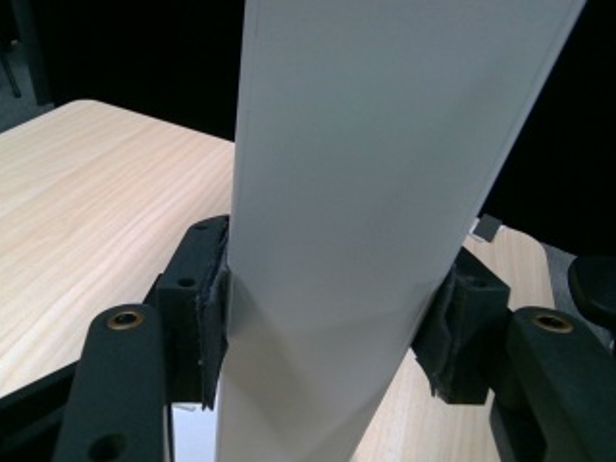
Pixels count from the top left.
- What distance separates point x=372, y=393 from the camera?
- 103 millimeters.
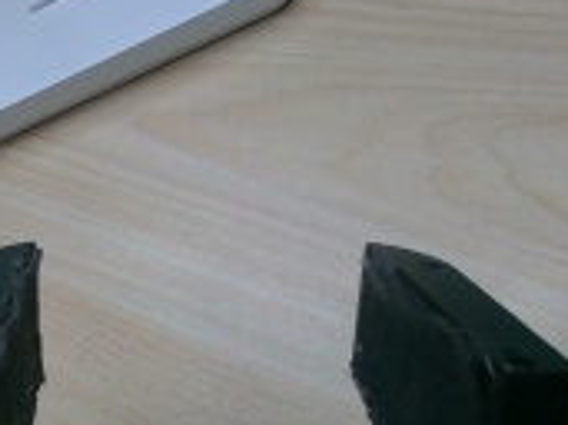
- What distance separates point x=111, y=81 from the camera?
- 203 millimeters.
